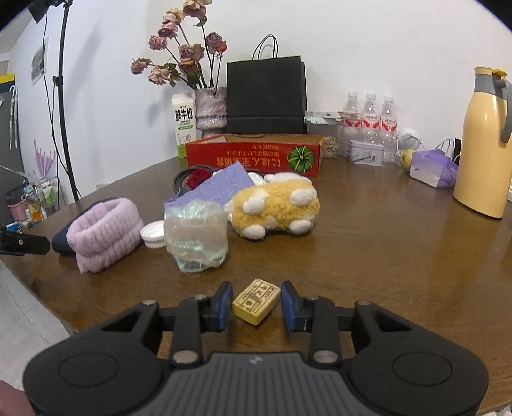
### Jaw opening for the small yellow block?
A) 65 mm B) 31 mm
B)

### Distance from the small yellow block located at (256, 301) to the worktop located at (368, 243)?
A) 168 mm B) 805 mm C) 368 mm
A)

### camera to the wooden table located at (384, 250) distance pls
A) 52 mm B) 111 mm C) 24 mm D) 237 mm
D)

